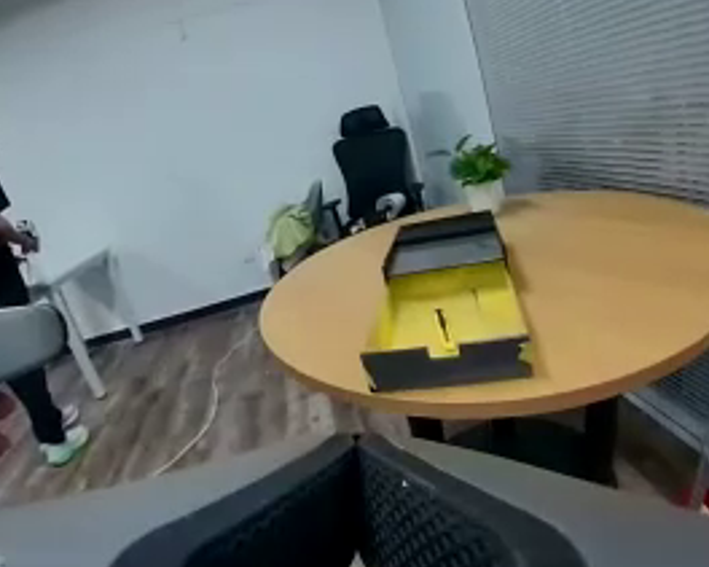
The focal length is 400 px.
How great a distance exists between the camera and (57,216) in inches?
101.39

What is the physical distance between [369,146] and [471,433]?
1979 mm

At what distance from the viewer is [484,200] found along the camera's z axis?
105.6cm

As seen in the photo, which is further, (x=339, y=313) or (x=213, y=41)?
(x=213, y=41)

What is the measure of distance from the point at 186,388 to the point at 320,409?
0.852 meters

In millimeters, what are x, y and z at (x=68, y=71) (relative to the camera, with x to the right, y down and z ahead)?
(-2049, -1437, 2278)

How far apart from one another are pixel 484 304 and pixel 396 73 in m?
2.370

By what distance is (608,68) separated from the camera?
2.942ft

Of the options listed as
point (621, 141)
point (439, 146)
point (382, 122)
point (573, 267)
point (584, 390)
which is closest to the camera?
point (584, 390)

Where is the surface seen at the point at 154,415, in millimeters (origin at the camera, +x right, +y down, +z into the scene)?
(-982, 670, 1891)

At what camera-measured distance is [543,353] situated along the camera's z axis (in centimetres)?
46.9

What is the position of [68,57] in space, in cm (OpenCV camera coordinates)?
(-204.9, -152.9, 224.6)

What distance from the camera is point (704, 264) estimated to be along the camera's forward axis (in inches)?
20.38

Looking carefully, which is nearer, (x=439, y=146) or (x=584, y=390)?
(x=584, y=390)

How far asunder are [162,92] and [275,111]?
808mm

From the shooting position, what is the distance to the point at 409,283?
672 millimetres

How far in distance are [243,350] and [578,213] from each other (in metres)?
1.939

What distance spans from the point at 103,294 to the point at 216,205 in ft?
3.656

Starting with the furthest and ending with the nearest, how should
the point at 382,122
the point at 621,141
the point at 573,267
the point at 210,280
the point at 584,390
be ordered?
the point at 210,280
the point at 382,122
the point at 621,141
the point at 573,267
the point at 584,390

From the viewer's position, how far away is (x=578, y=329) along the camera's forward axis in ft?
1.608

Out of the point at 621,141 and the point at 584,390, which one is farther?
the point at 621,141

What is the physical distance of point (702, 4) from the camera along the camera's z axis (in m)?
0.559

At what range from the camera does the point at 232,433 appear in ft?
5.363
